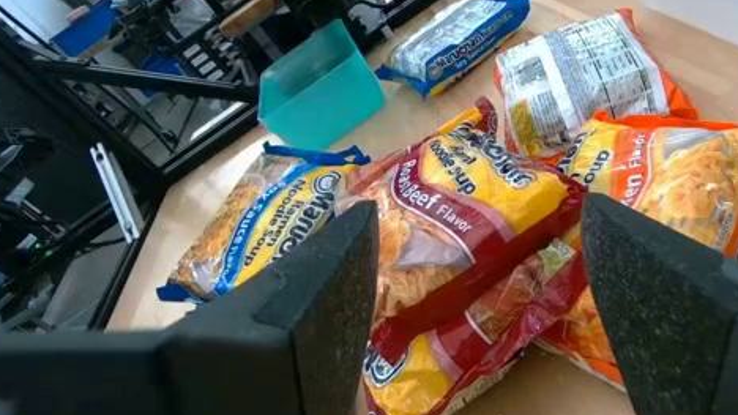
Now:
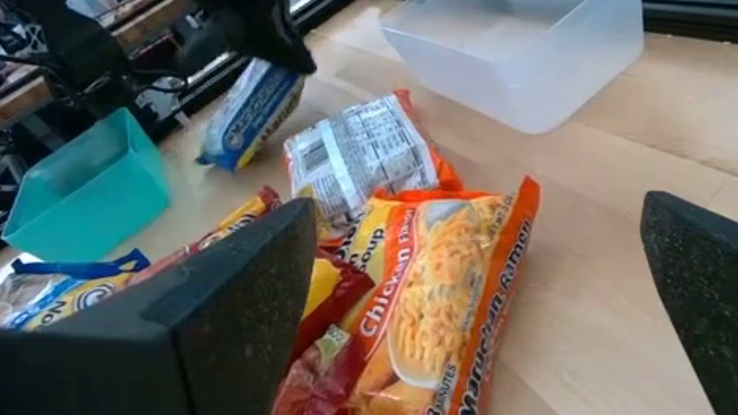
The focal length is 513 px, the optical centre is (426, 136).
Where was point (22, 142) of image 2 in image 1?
[250, 49]
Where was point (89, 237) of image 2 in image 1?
[313, 131]
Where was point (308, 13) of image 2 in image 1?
out of view
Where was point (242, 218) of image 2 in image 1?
[460, 126]
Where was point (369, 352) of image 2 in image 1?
hidden
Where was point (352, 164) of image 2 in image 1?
[572, 83]
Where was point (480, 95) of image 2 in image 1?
[727, 17]
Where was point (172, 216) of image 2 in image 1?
[382, 121]
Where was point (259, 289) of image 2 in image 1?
on the gripper
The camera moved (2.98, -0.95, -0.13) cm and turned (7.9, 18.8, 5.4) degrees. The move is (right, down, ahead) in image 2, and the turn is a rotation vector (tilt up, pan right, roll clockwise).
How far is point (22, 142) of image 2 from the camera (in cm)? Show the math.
Same point in image 1: (250, 49)
Lens distortion: small
Without the rotation = (250, 49) rotated by (-7.9, -18.8, -5.4) degrees = (27, 140)
Shift in x = 27 - 22 = 5 px, too small to triangulate
Depth by eye ≈ 169.5 cm
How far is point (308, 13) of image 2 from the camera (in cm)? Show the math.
Same point in image 1: out of view, so can't triangulate
Depth by eye ≈ 75.1 cm
